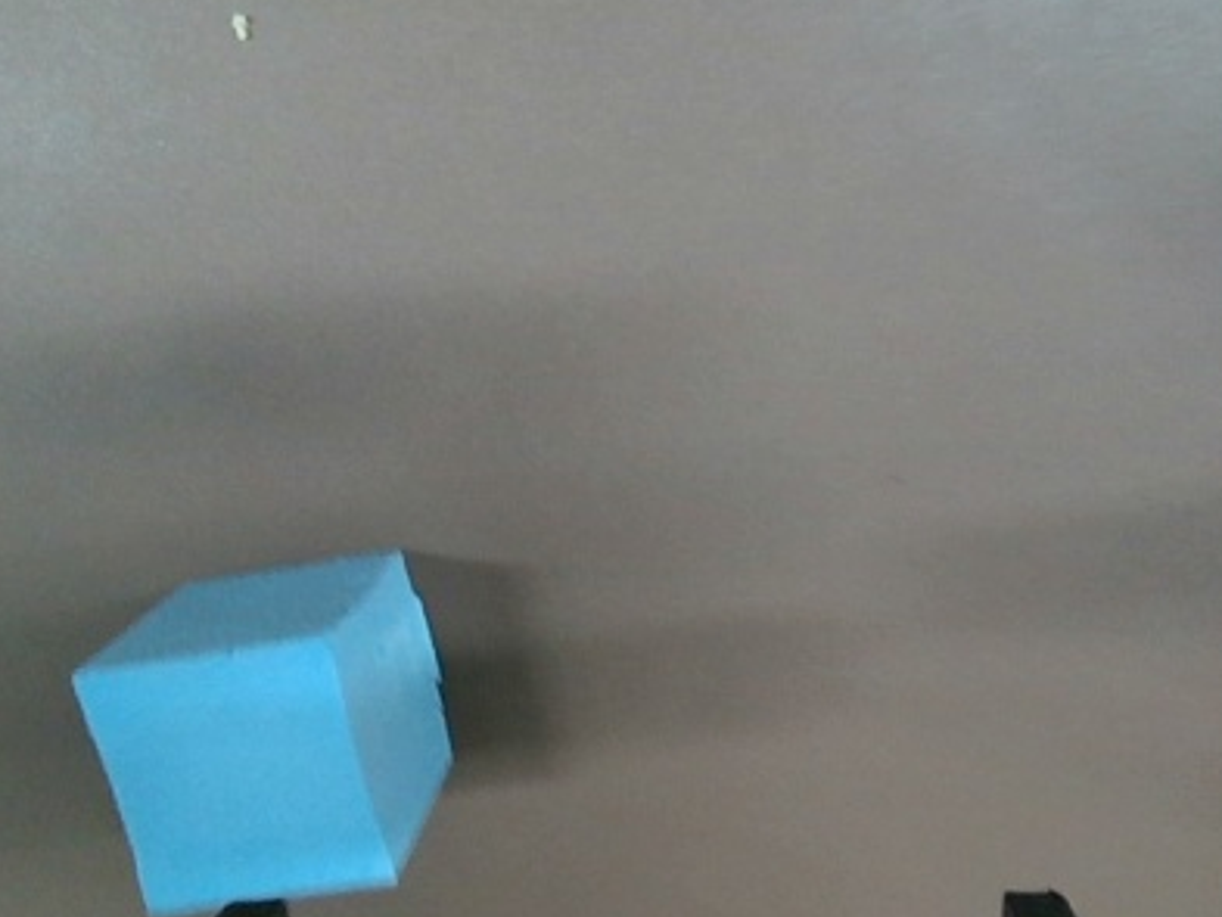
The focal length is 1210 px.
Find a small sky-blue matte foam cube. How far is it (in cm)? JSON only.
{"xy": [268, 710], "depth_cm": 24.7}
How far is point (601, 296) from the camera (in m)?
0.291
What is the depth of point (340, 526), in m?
0.306
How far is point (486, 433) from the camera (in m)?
0.300
